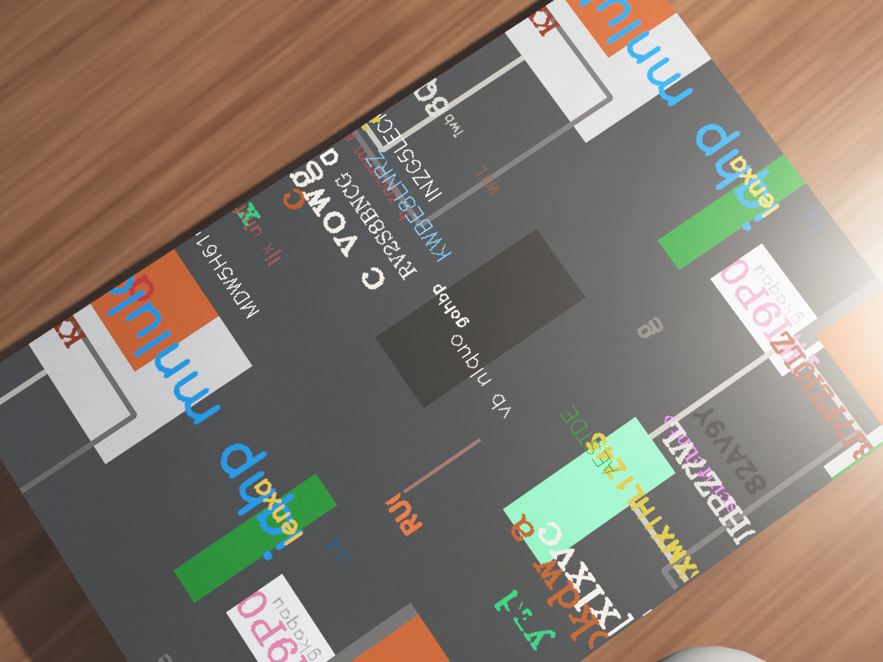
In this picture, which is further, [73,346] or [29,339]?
[29,339]

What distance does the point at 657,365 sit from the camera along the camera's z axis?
1.240ft

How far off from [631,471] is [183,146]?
0.178 meters

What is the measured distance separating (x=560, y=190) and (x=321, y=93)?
0.296 feet

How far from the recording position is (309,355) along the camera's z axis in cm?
37.9

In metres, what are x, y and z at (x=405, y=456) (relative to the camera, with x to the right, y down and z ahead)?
(-0.011, 0.036, 0.374)

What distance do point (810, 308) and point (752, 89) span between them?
84mm

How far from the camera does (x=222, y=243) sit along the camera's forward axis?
1.261 feet

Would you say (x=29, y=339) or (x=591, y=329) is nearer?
(x=591, y=329)

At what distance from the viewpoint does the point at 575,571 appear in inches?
14.49

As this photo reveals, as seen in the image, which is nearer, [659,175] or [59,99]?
[659,175]

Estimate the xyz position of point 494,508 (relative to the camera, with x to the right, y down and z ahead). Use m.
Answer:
(0.015, 0.051, 0.371)

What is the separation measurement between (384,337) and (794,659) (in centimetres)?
15.9

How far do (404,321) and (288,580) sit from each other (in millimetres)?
82

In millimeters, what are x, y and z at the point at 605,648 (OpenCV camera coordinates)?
(50, 97, 393)

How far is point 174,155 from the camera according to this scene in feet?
1.374

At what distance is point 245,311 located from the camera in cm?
38.1

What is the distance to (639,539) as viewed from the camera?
37.0 cm

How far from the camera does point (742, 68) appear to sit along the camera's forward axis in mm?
424

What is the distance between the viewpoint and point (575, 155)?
1.275ft

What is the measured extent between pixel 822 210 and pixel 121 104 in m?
0.225
